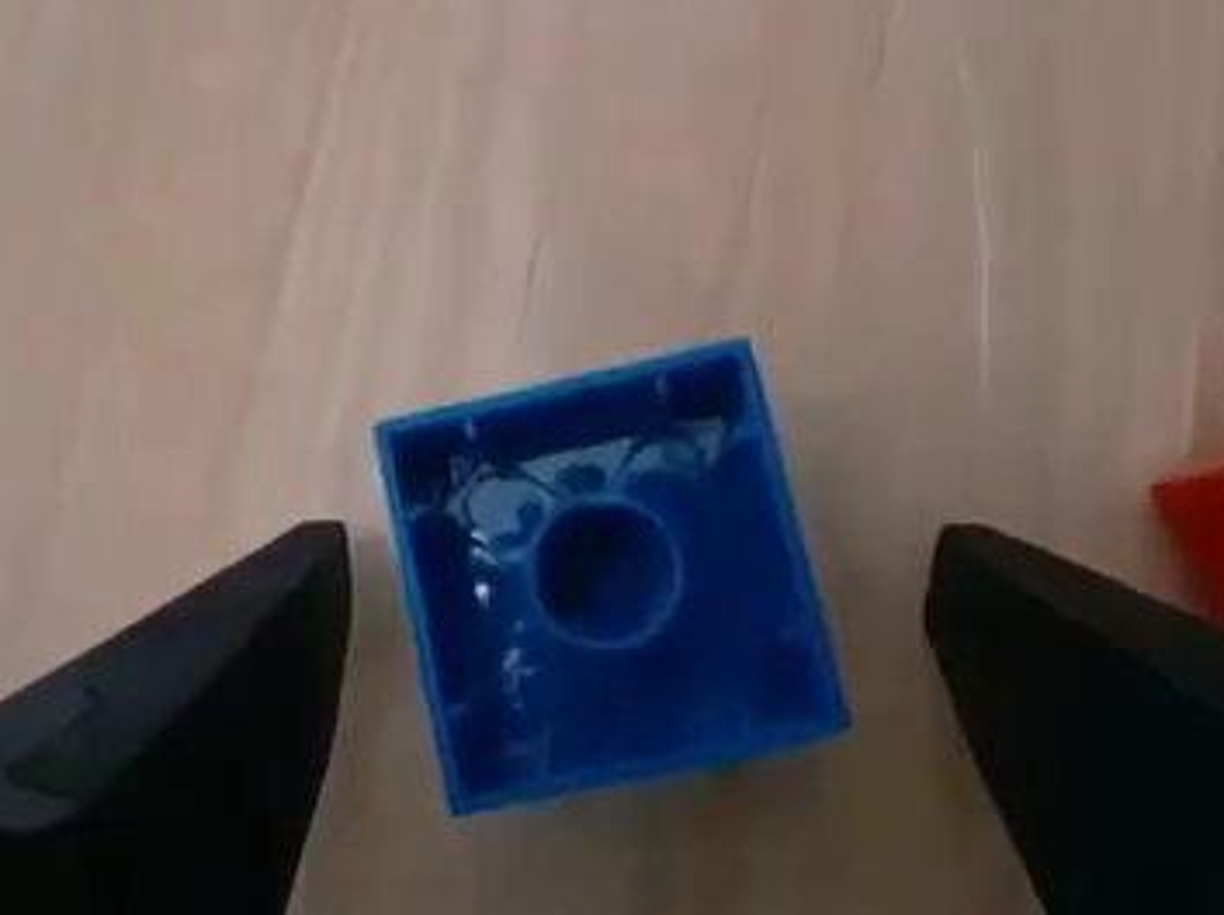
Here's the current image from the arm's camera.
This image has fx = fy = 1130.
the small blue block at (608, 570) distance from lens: 4 inches
